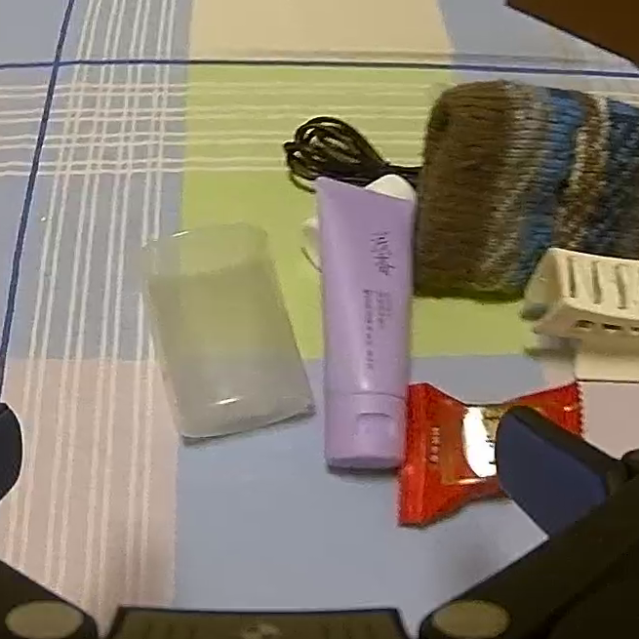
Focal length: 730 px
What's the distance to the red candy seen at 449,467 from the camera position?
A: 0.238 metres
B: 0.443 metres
A
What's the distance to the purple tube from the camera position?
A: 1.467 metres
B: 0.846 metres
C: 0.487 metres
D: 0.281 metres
D
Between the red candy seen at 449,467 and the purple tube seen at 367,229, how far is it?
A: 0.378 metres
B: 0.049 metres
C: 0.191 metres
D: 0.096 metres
D
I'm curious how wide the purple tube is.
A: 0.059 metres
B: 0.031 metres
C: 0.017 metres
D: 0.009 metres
B
